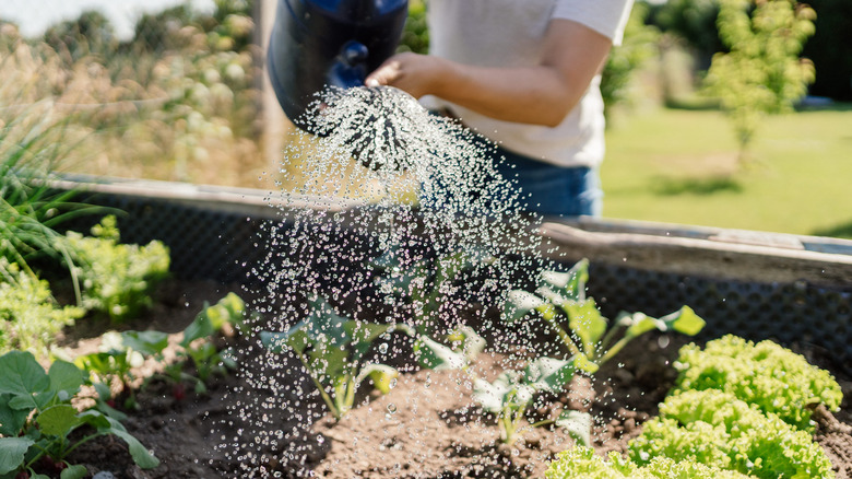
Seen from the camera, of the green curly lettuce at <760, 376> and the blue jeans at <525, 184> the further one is the blue jeans.
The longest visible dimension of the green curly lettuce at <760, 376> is 0.25 m.
